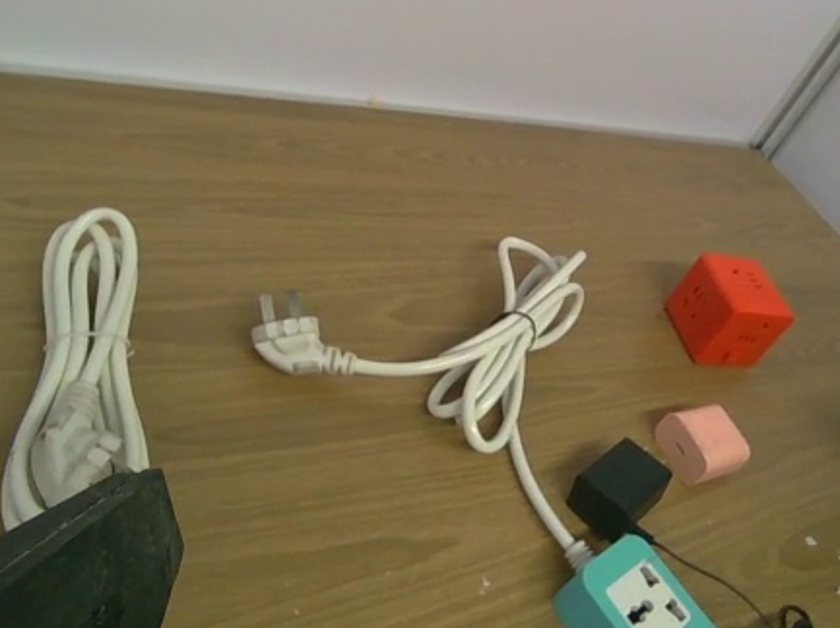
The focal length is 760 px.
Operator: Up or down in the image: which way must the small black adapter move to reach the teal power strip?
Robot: Down
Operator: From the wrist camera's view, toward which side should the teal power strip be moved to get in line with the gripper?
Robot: Left
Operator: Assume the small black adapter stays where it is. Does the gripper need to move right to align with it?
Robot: Yes
